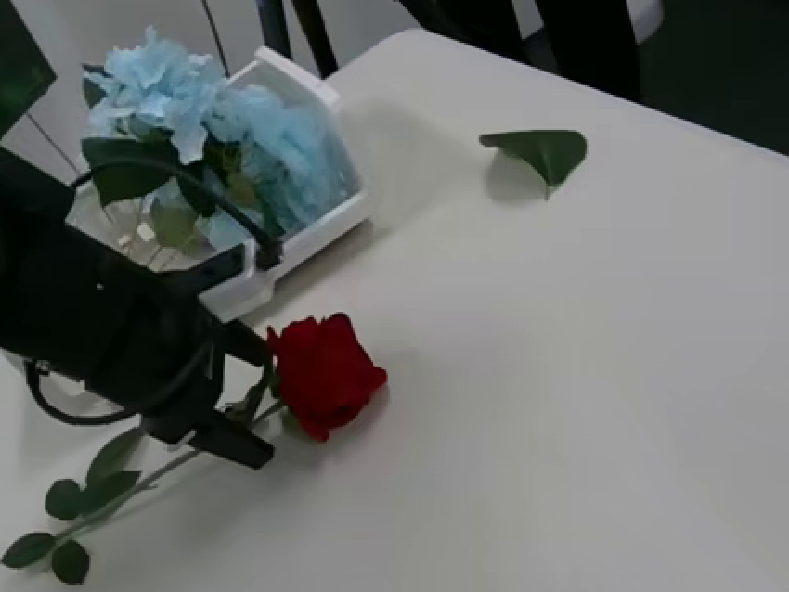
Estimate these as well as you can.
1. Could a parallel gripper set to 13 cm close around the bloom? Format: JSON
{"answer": true}
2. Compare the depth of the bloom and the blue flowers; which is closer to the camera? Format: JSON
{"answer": "bloom"}
